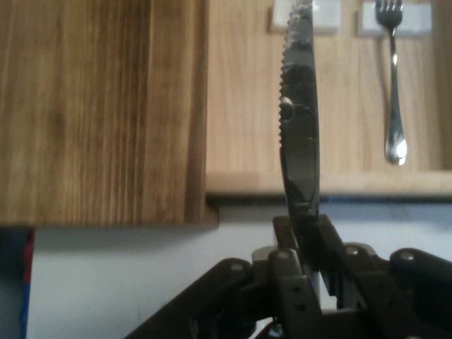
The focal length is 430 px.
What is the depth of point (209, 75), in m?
0.47
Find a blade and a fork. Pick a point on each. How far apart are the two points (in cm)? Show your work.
Blade: at (299, 119), depth ≈ 17.4 cm
Fork: at (390, 15), depth ≈ 45.3 cm
Gap in the image plane ≈ 20.0 cm
Depth gap = 45.3 - 17.4 = 27.9 cm
Straight-line distance = sqrt(gap in the image plane^2 + depth gap^2) = sqrt(20.0^2 + 27.9^2) = 34.3 cm
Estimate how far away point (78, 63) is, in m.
0.36
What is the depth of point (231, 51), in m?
0.48
